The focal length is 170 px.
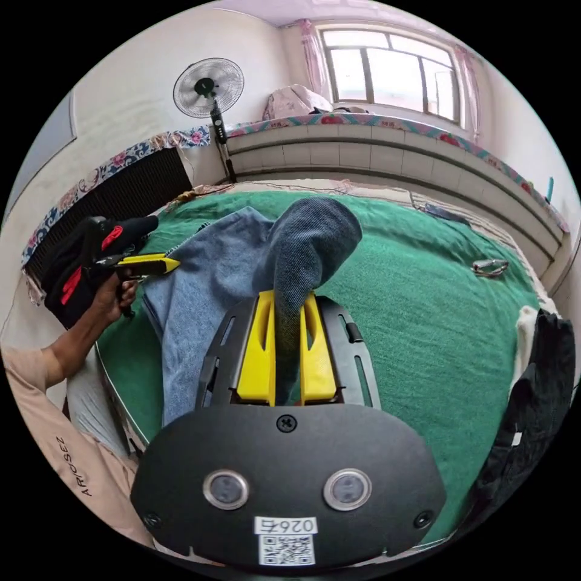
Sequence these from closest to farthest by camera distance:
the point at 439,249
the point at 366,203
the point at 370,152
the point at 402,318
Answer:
the point at 402,318
the point at 439,249
the point at 366,203
the point at 370,152

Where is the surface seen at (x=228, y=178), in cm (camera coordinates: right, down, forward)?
(-71.7, -130.6, 159.0)

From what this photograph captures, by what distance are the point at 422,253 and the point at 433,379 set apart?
0.30 meters

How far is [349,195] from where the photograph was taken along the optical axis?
0.57m

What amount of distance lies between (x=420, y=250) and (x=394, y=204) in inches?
9.10

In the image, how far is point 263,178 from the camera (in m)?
1.48

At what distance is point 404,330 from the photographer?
0.24 m

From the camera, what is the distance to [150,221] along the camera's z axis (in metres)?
0.62

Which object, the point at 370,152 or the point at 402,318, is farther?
the point at 370,152

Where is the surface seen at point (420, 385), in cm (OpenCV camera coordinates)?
(18.8, 13.4, 18.3)

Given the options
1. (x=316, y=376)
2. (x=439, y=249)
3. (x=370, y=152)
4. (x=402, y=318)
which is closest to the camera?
(x=316, y=376)

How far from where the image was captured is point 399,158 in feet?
2.92

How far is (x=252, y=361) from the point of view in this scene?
0.236ft

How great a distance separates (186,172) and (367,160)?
1.54 metres

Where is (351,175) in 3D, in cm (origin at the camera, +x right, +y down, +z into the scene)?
(49.8, -98.4, 116.3)

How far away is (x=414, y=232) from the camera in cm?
37.7

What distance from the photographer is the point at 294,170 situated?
1320mm

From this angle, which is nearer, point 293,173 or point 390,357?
point 390,357

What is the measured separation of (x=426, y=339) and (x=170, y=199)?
172.5 centimetres

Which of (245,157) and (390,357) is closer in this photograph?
(390,357)

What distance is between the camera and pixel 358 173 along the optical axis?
1.13 meters

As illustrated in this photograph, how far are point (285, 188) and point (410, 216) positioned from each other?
1.785ft

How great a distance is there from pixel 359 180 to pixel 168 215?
1.44 m
